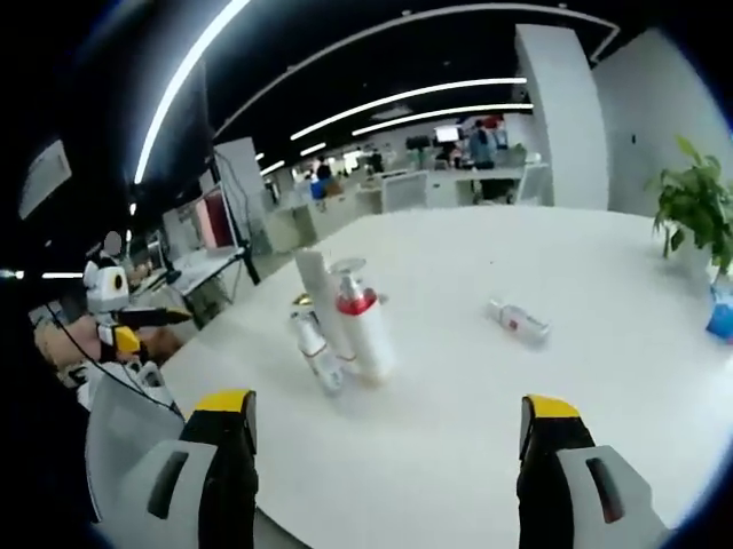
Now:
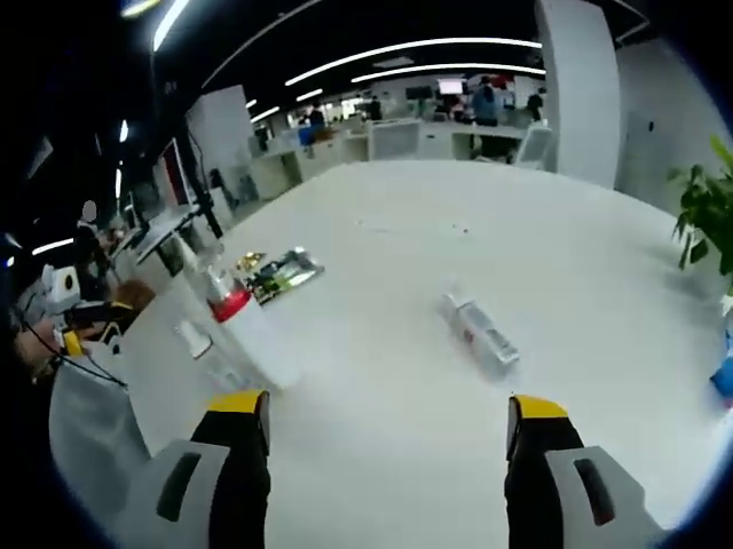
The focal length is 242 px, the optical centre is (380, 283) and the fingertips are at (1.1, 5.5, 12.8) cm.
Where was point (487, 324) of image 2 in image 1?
[526, 314]
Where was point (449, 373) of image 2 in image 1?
[504, 350]
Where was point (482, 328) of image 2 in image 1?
[523, 317]
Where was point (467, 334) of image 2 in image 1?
[512, 323]
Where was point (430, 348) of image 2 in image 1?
[486, 337]
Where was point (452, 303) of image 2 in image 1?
[497, 307]
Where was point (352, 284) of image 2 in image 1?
[414, 304]
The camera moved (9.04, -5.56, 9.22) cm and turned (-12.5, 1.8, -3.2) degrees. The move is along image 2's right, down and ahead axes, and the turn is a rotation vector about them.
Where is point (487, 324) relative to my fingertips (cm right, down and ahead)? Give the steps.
In image 1: (526, 314)
Lens distortion: noticeable, but triangulation still works here
Without the rotation = (526, 314) rotated by (12.5, -1.8, 3.2) degrees = (514, 269)
Shift in y = 269 - 324 = -55 px
Pixels from centre = 269 - 283 = -14 px
Depth = (focal length * move down - pixels from centre * move ahead) / shift = (242 * (-5.56) - (-14) * 9.22) / (-55) = (-1345.52 - (-129.08)) / (-55) = -1216.44 / (-55) = 22.1 cm
Right of the camera ~ 10.7 cm
Down from the camera ~ 4.0 cm
Offset = (right, down, depth) - fingertips = (10.7, 4.0, 22.1) - (1.1, 5.5, 12.8) = (9.6, -1.5, 9.3) cm
Between the fingers? no
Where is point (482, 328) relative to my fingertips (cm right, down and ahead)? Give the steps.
In image 1: (523, 317)
Lens distortion: noticeable, but triangulation still works here
Without the rotation = (523, 317) rotated by (12.5, -1.8, 3.2) degrees = (511, 271)
Shift in y = 271 - 328 = -57 px
Pixels from centre = 271 - 283 = -12 px
Depth = (focal length * move down - pixels from centre * move ahead) / shift = (242 * (-5.56) - (-12) * 9.22) / (-57) = (-1345.52 - (-110.64)) / (-57) = -1234.88 / (-57) = 21.7 cm
Right of the camera ~ 9.9 cm
Down from the camera ~ 4.4 cm
Offset = (right, down, depth) - fingertips = (9.9, 4.4, 21.7) - (1.1, 5.5, 12.8) = (8.8, -1.1, 8.9) cm
Between the fingers? no
